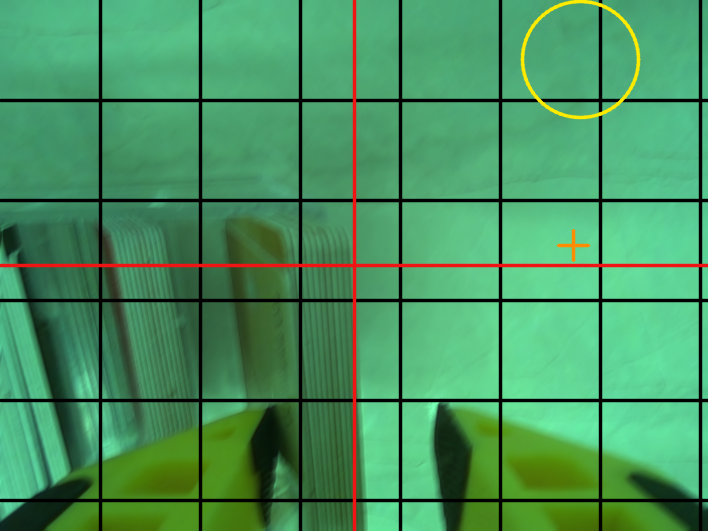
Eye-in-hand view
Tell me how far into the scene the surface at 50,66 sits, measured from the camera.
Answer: 13.2 cm
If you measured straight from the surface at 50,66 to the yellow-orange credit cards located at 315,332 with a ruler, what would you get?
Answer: 12.4 cm
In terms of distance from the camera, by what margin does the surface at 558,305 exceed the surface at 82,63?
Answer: 2.2 cm
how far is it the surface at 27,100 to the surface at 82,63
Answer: 2.1 cm
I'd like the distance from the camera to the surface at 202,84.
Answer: 13.4 cm
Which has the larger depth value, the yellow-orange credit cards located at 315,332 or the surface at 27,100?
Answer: the surface at 27,100
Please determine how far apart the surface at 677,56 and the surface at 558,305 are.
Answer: 8.6 cm
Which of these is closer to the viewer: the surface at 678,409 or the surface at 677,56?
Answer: the surface at 677,56
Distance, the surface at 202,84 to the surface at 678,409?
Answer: 20.7 cm
